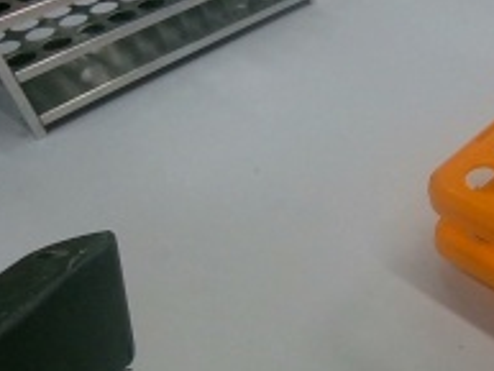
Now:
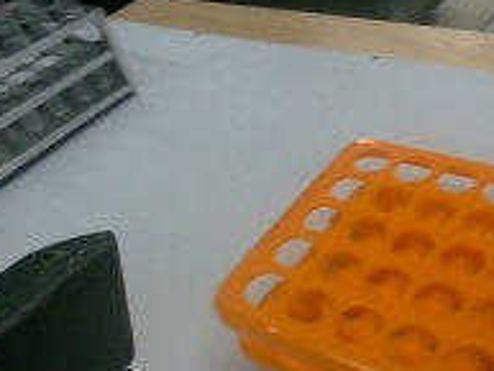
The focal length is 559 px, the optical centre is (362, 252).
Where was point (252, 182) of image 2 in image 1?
[434, 98]
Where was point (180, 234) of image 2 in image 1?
[358, 133]
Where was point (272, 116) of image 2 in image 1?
[454, 41]
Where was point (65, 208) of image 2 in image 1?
[241, 93]
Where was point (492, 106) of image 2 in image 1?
out of view
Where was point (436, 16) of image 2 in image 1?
out of view
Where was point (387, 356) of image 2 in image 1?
out of view
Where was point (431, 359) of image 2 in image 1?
out of view
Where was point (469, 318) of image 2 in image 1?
out of view
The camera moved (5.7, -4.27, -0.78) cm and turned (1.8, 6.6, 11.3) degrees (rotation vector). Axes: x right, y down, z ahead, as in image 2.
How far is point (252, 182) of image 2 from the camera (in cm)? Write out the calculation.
Same point in image 1: (434, 98)
Lens distortion: small
Without the rotation = (434, 98) rotated by (-1.8, -6.6, -11.3) degrees = (340, 113)
Disparity in x = 340 - 252 = 88 px
Pixels from centre = 340 - 362 = -22 px
Depth = (focal length * move right - pixels from centre * move ahead) / disparity = (559 * 5.7 - (-22) * (-0.78)) / 88 = (3186.3 - 17.16) / 88 = 3169.14 / 88 = 36.0 cm
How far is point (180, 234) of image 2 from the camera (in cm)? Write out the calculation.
Same point in image 1: (358, 133)
Lens distortion: small
Without the rotation = (358, 133) rotated by (-1.8, -6.6, -11.3) degrees = (272, 160)
Disparity in x = 272 - 180 = 92 px
Pixels from centre = 272 - 362 = -90 px
Depth = (focal length * move right - pixels from centre * move ahead) / disparity = (559 * 5.7 - (-90) * (-0.78)) / 92 = (3186.3 - 70.2) / 92 = 3116.1 / 92 = 33.9 cm
